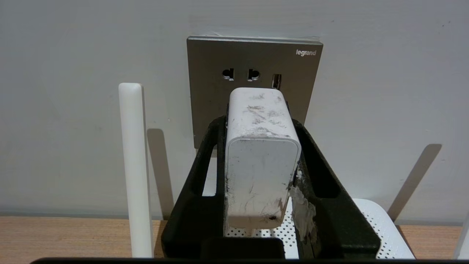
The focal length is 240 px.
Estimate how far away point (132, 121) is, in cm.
14.1
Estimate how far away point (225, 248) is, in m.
0.061
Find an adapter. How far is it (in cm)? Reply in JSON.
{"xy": [260, 154], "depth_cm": 9.5}
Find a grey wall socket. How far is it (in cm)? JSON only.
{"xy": [212, 92], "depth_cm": 16.4}
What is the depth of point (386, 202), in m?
0.245
